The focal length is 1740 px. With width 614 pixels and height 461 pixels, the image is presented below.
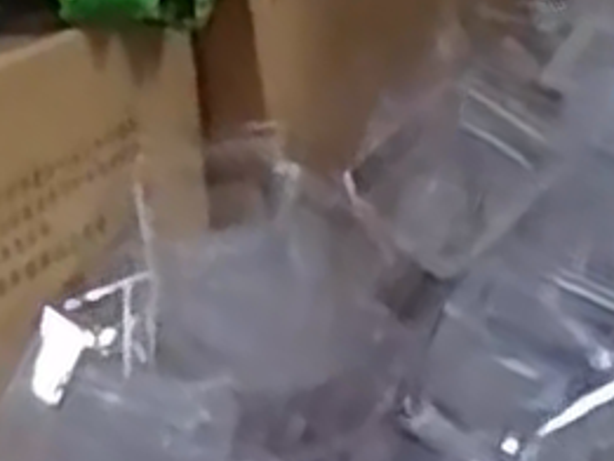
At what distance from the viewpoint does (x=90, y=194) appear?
0.773m

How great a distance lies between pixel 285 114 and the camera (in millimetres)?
848

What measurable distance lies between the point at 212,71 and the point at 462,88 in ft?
0.407

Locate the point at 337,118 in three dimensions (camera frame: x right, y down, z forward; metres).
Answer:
(0.015, -0.057, 0.889)

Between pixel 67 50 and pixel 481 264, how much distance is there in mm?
198

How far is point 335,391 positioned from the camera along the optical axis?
0.730m

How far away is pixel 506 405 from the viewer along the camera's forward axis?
774 millimetres

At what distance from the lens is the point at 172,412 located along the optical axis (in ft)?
2.166

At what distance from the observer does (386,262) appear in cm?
75.2

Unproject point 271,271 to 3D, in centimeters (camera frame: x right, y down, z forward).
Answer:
(-1.5, 1.7, 73.8)

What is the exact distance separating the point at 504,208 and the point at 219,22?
6.46 inches

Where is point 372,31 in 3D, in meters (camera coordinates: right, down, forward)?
(0.035, -0.106, 0.936)

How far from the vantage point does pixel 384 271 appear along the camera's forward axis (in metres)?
0.752

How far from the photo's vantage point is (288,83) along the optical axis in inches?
33.75

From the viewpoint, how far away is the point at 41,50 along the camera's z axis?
0.722m
